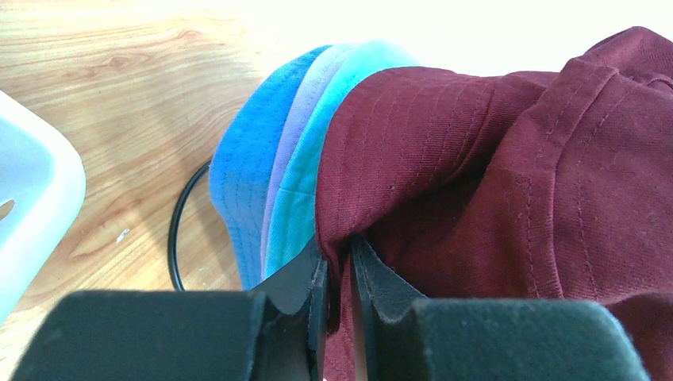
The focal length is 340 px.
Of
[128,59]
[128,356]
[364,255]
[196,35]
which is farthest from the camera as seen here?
[196,35]

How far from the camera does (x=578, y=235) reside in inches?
4.06

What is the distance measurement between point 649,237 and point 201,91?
262 millimetres

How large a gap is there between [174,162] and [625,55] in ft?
0.799

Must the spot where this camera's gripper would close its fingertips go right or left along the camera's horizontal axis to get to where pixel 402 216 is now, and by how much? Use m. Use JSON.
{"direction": "right", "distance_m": 0.024}

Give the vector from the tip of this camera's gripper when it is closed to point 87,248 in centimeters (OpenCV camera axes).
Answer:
(-13.6, 1.1, 3.2)

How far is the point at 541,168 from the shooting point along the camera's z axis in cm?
11.1

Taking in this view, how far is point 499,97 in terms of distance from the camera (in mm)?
124

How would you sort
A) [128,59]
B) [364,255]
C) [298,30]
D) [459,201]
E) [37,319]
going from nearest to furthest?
[364,255]
[459,201]
[37,319]
[128,59]
[298,30]

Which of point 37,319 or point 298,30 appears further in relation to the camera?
point 298,30

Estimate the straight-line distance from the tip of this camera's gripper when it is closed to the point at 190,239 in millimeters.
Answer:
143

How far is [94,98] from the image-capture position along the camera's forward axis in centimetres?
18.4

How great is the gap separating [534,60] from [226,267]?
61.5cm

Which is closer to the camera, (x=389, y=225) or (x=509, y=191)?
(x=509, y=191)

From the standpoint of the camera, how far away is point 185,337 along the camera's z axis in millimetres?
32

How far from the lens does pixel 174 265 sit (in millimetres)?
228

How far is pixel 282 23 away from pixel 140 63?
6.94 inches

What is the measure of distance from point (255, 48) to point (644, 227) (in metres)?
0.301

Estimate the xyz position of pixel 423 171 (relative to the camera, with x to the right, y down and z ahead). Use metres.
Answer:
(0.029, -0.008, 0.123)

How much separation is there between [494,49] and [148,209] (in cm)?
62.2

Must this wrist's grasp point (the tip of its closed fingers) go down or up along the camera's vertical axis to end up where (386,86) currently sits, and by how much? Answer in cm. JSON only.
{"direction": "up", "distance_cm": 6.0}

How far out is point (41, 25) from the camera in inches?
6.41

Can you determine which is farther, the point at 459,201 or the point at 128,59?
the point at 128,59

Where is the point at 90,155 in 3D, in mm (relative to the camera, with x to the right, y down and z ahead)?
(-136, -21, 182)

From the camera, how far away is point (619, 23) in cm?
53.4

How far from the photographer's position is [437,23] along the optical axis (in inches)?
24.61

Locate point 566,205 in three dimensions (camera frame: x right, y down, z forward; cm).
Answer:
(7.1, 0.4, 10.7)
